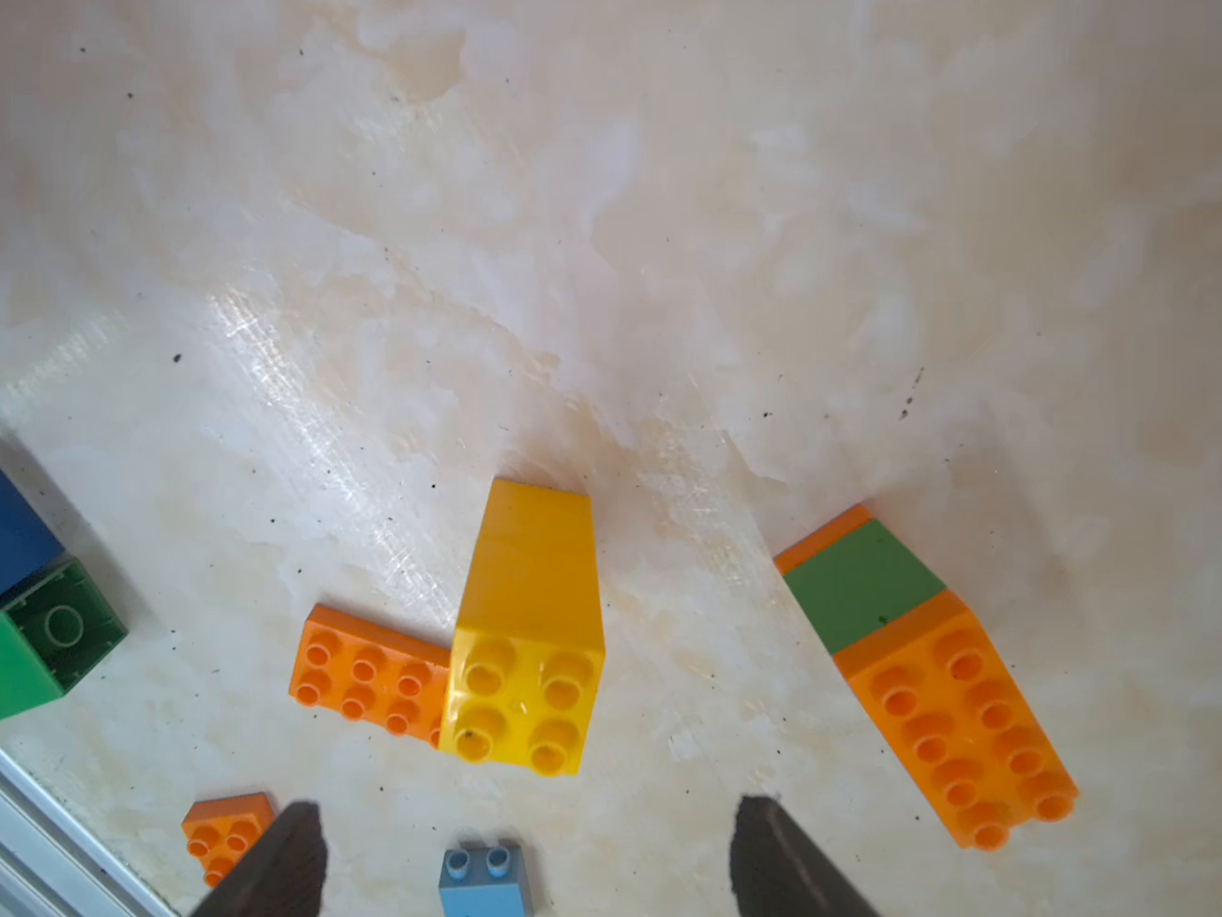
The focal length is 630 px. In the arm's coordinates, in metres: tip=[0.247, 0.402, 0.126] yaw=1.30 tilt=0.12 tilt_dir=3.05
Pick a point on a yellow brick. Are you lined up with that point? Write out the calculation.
Yellow brick: at (527, 656)
Spot straight below the gripper: (530, 677)
Error right in the picture ~ -0.001 m
Error up in the picture ~ 0.004 m
Picture right, in the arm's axes = (cos(yaw), sin(yaw)) = (cos(1.30), sin(1.30)) = (0.267, 0.964)
Picture up, in the arm's axes = (-sin(yaw), cos(yaw)) = (-0.964, 0.267)
Move = error right * picture right + error up * picture up = -0.001 * (0.267, 0.964) + 0.004 * (-0.964, 0.267) = (-0.004, 0.000) m
Goal = tip + move = (0.247, 0.402) + (-0.004, 0.000) = (0.243, 0.402) m
Distance to move = sqrt((-0.004)**2 + 0.000**2) = 0.004 m
Lined up (within 0.02 m)? 0.004 < 0.02, so yes
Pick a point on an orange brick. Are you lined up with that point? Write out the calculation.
Orange brick: at (924, 672)
Spot straight below the gripper: (530, 677)
Error right in the picture ~ 0.094 m
Error up in the picture ~ -0.010 m
Picture right, in the arm's axes = (cos(yaw), sin(yaw)) = (cos(1.30), sin(1.30)) = (0.267, 0.964)
Picture up, in the arm's axes = (-sin(yaw), cos(yaw)) = (-0.964, 0.267)
Move = error right * picture right + error up * picture up = 0.094 * (0.267, 0.964) + (-0.010) * (-0.964, 0.267) = (0.035, 0.088) m
Goal = tip + move = (0.247, 0.402) + (0.035, 0.088) = (0.282, 0.490) m
Distance to move = sqrt(0.035**2 + 0.088**2) = 0.095 m
Lined up (within 0.02 m)? 0.095 >= 0.02, so no
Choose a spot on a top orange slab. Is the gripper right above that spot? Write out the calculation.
Top orange slab: at (856, 516)
Spot straight below the gripper: (530, 677)
Error right in the picture ~ 0.099 m
Error up in the picture ~ 0.006 m
Picture right, in the arm's axes = (cos(yaw), sin(yaw)) = (cos(1.30), sin(1.30)) = (0.267, 0.964)
Picture up, in the arm's axes = (-sin(yaw), cos(yaw)) = (-0.964, 0.267)
Move = error right * picture right + error up * picture up = 0.099 * (0.267, 0.964) + 0.006 * (-0.964, 0.267) = (0.021, 0.097) m
Goal = tip + move = (0.247, 0.402) + (0.021, 0.097) = (0.268, 0.499) m
Distance to move = sqrt(0.021**2 + 0.097**2) = 0.099 m
Lined up (within 0.02 m)? 0.099 >= 0.02, so no
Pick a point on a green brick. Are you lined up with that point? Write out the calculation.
Green brick: at (11, 660)
Spot straight below the gripper: (530, 677)
Error right in the picture ~ -0.162 m
Error up in the picture ~ -0.035 m (measured in the arm's xy plane; from this camera angle, the point appears above the landing spot)
Picture right, in the arm's axes = (cos(yaw), sin(yaw)) = (cos(1.30), sin(1.30)) = (0.267, 0.964)
Picture up, in the arm's axes = (-sin(yaw), cos(yaw)) = (-0.964, 0.267)
Move = error right * picture right + error up * picture up = -0.162 * (0.267, 0.964) + (-0.035) * (-0.964, 0.267) = (-0.010, -0.166) m
Goal = tip + move = (0.247, 0.402) + (-0.010, -0.166) = (0.237, 0.236) m
Distance to move = sqrt((-0.010)**2 + (-0.166)**2) = 0.166 m
Lined up (within 0.02 m)? 0.166 >= 0.02, so no
